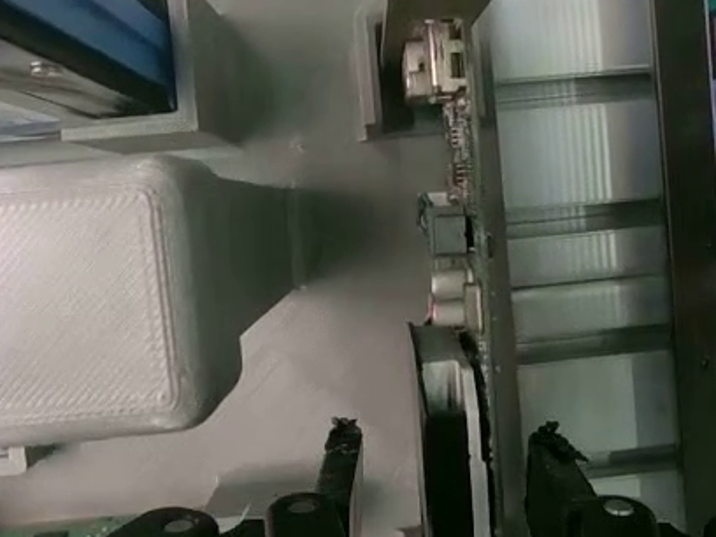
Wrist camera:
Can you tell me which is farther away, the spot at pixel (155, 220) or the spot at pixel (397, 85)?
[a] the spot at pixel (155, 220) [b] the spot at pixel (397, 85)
b
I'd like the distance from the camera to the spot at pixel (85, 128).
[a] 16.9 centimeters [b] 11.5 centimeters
a
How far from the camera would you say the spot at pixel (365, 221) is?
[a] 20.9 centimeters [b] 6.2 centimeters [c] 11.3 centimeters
a
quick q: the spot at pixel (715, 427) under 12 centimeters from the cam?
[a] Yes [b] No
b
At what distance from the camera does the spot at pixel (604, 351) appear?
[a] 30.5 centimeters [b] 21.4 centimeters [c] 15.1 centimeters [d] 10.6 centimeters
b
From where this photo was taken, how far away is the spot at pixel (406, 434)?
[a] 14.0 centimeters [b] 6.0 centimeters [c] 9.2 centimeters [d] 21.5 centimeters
d
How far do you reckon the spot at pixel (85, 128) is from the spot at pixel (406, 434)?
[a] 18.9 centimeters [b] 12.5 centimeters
b
